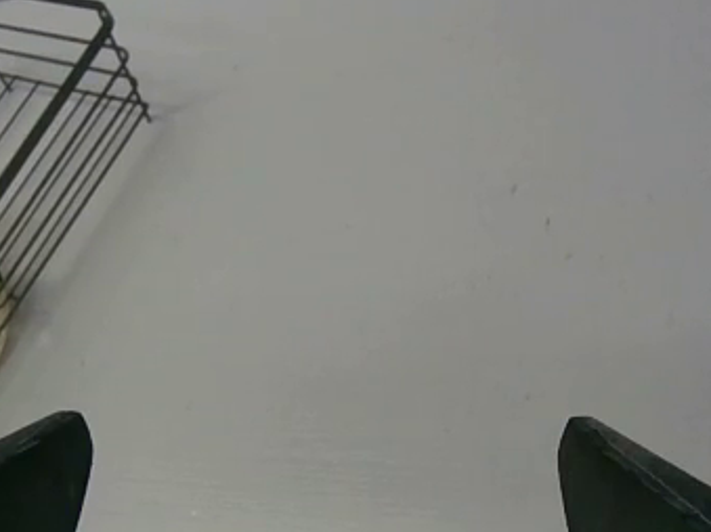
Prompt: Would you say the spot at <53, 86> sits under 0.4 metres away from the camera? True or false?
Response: False.

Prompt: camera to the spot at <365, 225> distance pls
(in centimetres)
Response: Approximately 57.9 centimetres.

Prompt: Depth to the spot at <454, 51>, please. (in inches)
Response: Approximately 25.3 inches.

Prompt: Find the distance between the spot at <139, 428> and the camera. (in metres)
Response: Approximately 0.551 metres.

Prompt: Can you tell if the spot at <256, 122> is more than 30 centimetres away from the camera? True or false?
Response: True.

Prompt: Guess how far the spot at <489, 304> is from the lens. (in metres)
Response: Approximately 0.522 metres.

